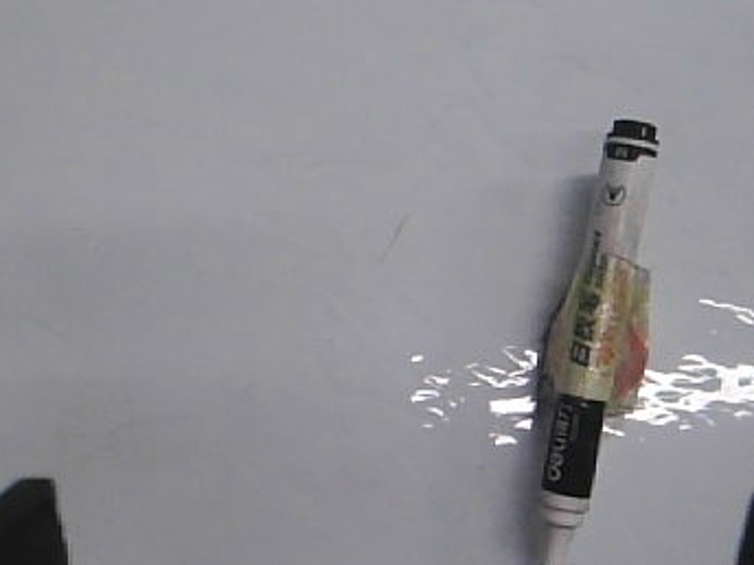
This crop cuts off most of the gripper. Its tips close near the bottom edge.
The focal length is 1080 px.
Question: After going 35 cm forward, am I still short of the whiteboard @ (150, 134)? Answer in JSON.
Answer: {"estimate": false}

Question: Compared with the jaws, is the marker on the left or the right? Answer in JSON.
Answer: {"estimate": "right"}

Question: To center the gripper on the whiteboard, go left or right? Answer in JSON.
Answer: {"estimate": "left"}

